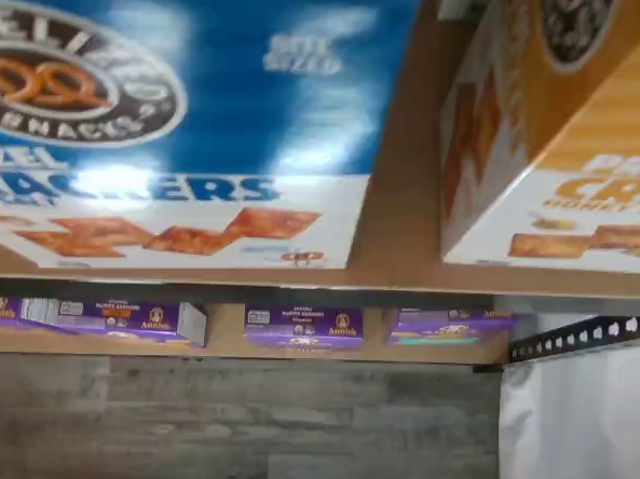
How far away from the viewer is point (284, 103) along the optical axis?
135 mm

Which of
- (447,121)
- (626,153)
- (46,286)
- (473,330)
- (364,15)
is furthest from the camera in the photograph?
(473,330)

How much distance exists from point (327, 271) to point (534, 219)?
0.111 metres

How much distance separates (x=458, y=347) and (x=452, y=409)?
0.110 m

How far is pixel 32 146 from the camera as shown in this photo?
162 mm

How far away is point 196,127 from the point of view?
148mm

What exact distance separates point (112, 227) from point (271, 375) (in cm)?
80.3

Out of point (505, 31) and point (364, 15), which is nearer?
point (364, 15)

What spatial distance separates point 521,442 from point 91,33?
916 millimetres

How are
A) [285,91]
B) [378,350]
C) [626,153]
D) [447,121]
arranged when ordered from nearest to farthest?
[285,91], [626,153], [447,121], [378,350]

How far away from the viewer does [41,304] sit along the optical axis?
80.9 centimetres

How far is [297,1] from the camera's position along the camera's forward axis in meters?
0.101

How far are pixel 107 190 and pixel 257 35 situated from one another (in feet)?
0.316

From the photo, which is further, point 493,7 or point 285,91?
point 493,7

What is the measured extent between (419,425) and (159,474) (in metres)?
0.396

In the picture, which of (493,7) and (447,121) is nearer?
(493,7)

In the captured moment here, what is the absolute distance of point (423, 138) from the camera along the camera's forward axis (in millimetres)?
318

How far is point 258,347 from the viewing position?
0.936 meters

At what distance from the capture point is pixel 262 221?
0.219 m

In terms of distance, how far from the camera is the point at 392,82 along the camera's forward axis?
12.5 centimetres

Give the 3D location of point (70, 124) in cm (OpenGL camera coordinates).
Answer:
(-5.7, 2.6, -15.0)

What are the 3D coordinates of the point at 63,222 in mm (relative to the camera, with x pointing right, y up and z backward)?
(-87, 6, -223)

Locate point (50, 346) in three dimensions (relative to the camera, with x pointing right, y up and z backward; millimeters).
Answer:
(-393, -157, -953)
